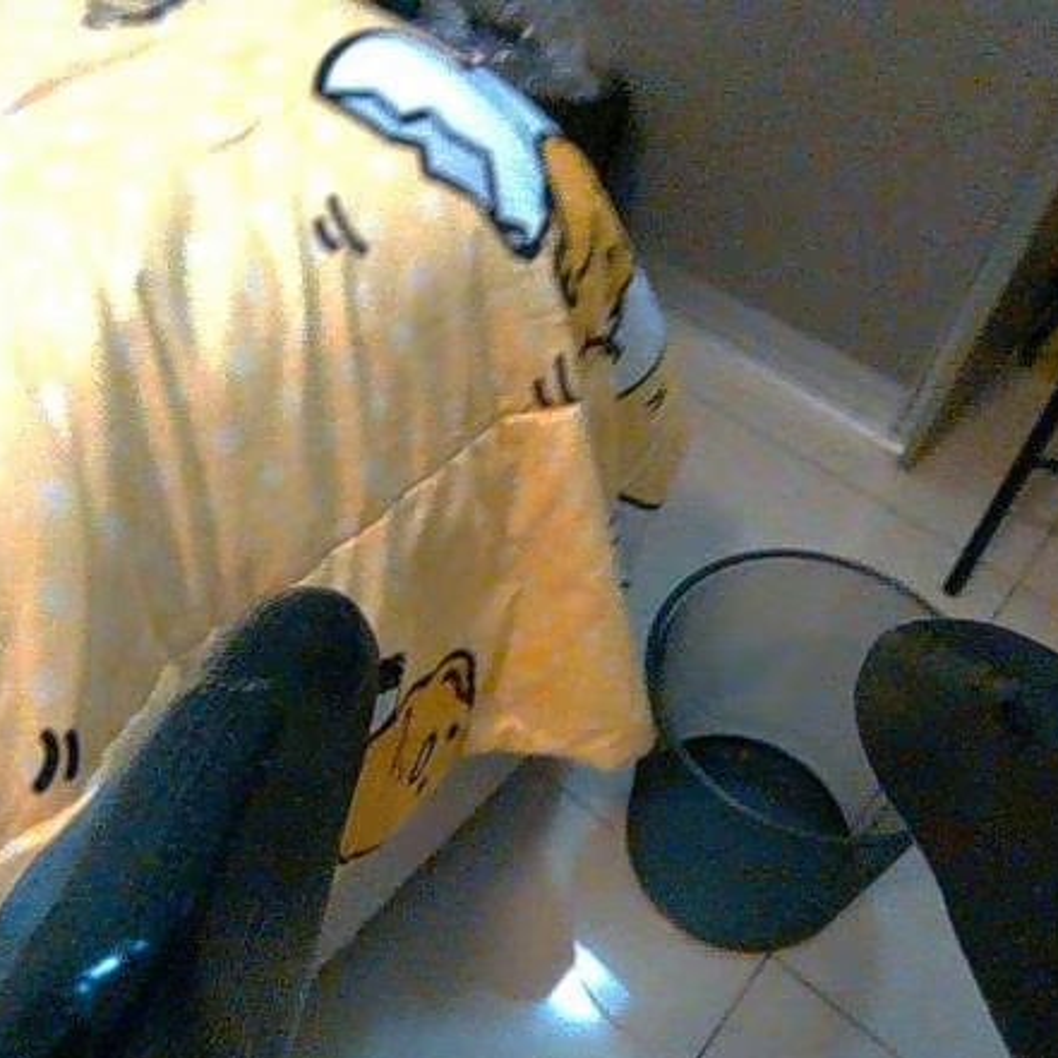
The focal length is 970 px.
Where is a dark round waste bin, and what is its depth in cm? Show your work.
Location: (756, 713)
Endpoints: (756, 948), (798, 550)
Apparent span = sqrt((798 - 756)^2 + (948 - 550)^2) = 400 px
Physical span ≈ 33.8 cm
Depth = focal length * physical span / apparent span = 970 * 33.8 / 400 = 82.0 cm
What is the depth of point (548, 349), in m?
0.468
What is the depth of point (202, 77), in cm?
40.0
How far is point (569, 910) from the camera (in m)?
0.828
